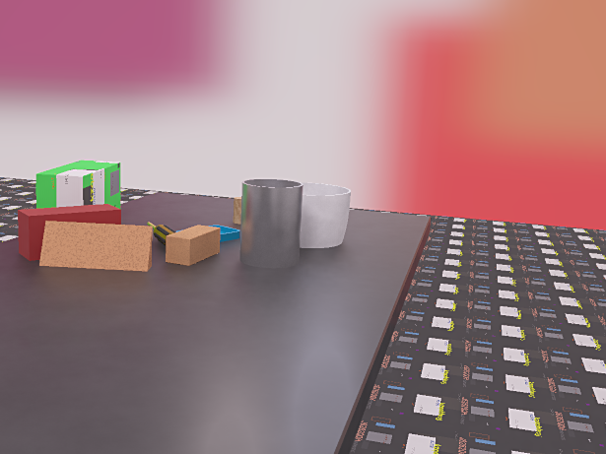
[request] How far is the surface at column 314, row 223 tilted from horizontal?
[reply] 84 deg
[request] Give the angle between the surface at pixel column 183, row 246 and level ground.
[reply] 90 deg
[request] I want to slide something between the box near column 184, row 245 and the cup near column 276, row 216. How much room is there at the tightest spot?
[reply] 3 cm
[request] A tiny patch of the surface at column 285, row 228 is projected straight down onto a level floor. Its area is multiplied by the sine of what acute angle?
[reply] 0 deg
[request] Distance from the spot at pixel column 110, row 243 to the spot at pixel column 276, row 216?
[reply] 20 cm
